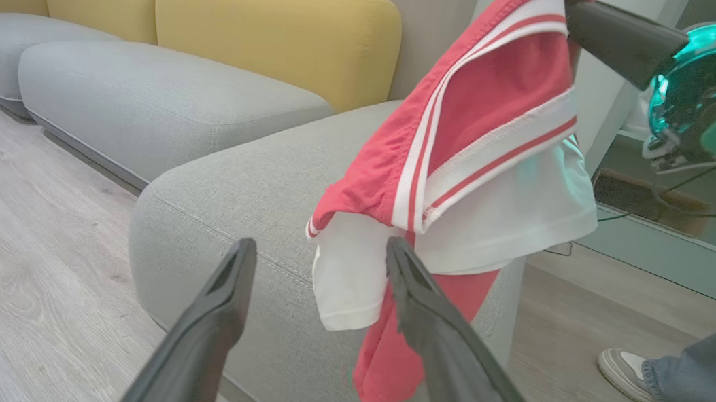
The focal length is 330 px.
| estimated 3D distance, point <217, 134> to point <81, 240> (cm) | 47 |
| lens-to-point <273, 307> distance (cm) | 38 |
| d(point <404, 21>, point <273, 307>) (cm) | 122 |
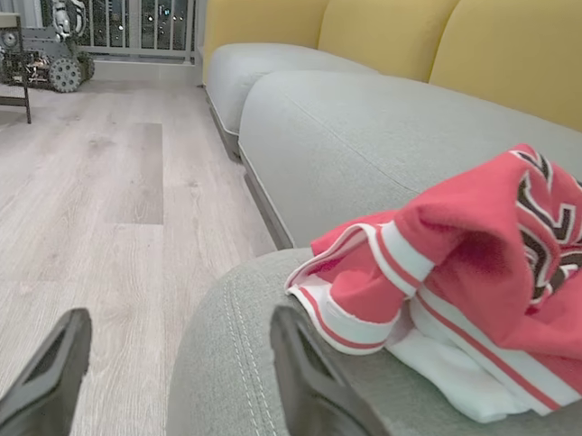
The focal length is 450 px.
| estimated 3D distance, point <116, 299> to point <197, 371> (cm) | 62 |
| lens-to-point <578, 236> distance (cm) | 26 |
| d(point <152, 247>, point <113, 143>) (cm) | 97 |
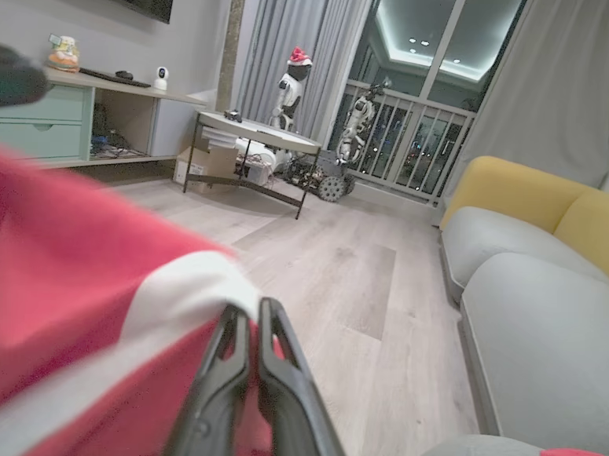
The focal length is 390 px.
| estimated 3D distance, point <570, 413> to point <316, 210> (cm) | 224 |
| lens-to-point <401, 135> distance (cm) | 402 |
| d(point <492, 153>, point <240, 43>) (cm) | 230 |
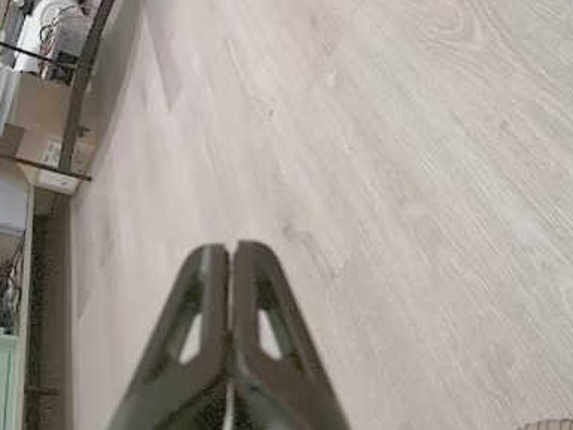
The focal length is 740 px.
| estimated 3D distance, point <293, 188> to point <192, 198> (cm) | 43 |
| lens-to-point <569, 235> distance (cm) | 67 |
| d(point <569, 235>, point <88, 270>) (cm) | 175 |
